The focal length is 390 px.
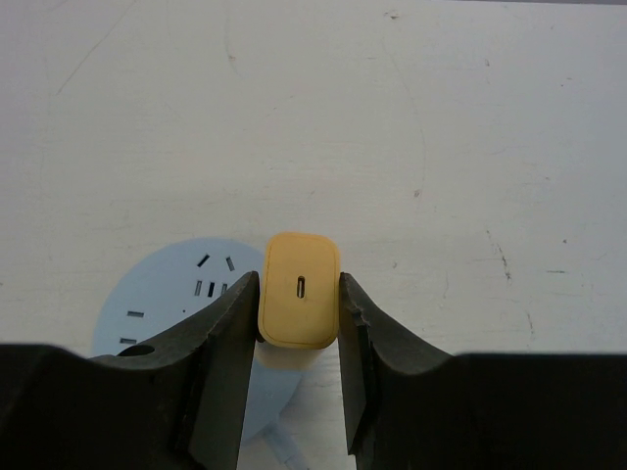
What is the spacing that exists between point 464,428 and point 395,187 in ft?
0.727

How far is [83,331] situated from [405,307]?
17.6 cm

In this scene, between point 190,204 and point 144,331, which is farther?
point 190,204

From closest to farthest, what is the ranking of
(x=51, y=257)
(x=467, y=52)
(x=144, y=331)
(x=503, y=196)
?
(x=144, y=331)
(x=51, y=257)
(x=503, y=196)
(x=467, y=52)

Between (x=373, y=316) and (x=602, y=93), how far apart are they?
305mm

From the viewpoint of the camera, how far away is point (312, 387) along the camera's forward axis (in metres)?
0.201

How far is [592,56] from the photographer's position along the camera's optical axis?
29.9 cm

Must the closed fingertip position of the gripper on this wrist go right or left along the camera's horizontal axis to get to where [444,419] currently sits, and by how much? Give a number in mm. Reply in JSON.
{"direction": "right", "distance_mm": 20}

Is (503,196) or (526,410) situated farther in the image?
(503,196)

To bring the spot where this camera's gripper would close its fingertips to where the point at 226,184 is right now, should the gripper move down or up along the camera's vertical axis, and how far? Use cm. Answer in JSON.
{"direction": "up", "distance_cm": 5.2}

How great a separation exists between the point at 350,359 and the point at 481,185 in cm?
19.6

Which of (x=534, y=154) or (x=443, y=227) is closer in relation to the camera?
(x=443, y=227)

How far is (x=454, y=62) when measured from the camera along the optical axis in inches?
11.35

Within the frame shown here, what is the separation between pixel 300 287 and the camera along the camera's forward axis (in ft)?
0.441

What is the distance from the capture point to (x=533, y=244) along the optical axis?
0.237 m

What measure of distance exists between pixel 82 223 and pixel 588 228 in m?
0.314

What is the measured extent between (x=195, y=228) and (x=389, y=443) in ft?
0.623

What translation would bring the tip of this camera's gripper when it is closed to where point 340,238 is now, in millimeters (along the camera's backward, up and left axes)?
(-82, 18, -22)

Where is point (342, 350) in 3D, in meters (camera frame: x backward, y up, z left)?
(-0.121, -0.034, -0.009)

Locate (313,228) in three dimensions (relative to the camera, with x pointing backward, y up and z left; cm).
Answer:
(-23.3, 0.7, 0.0)

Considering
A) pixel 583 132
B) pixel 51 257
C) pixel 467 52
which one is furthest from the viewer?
pixel 467 52

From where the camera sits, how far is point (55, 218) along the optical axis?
0.739 feet

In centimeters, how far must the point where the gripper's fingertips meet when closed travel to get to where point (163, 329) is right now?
7.5

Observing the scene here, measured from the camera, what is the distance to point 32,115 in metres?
0.250

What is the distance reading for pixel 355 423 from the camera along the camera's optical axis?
87mm

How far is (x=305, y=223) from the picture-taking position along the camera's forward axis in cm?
23.4

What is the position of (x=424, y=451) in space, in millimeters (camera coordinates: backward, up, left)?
(-46, -25, -13)
